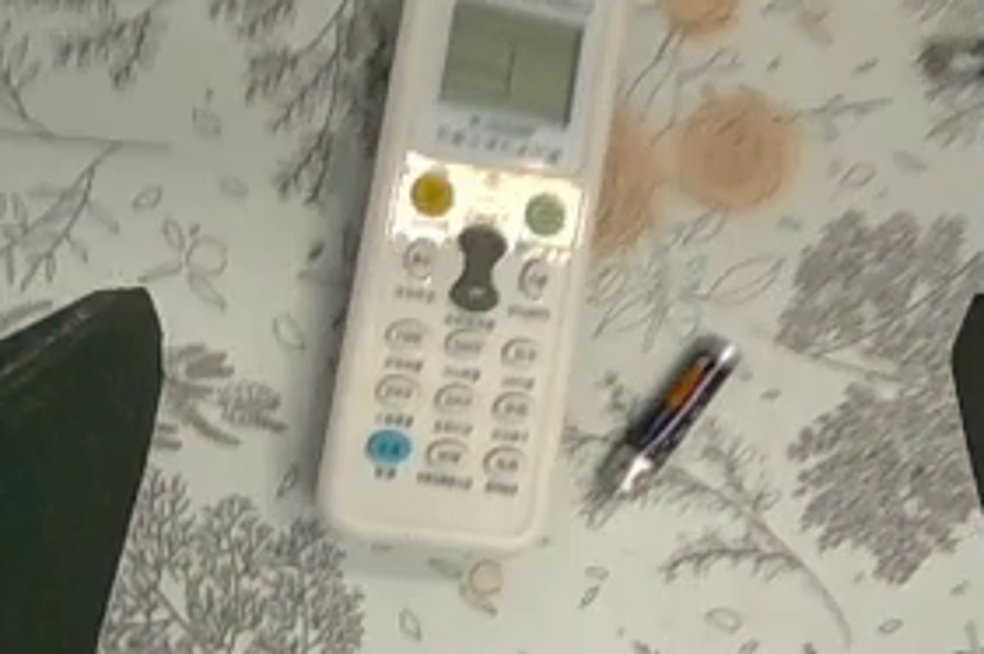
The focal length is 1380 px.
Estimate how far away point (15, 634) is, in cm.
11.5
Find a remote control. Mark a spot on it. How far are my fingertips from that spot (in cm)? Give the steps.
Where the fingertips would meet: pixel (559, 329), depth ≈ 14.9 cm
Remote control: pixel (446, 414), depth ≈ 28.5 cm
Ahead = object depth − fingertip depth = 28.5 − 14.9 = 13.6 cm
Right of the fingertips ≈ -2.5 cm
Down from the fingertips ≈ 3.4 cm
Total distance = √(ahead² + right² + down²) = √(13.6² + (-2.5)² + 3.4²) = 14.2 cm
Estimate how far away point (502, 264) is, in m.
0.292
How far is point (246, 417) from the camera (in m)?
0.295
